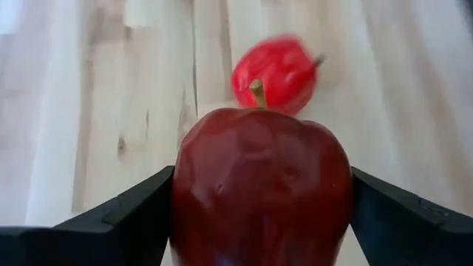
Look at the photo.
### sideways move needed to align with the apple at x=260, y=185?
Left 0.3 cm

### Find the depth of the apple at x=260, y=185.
About 7.4 cm

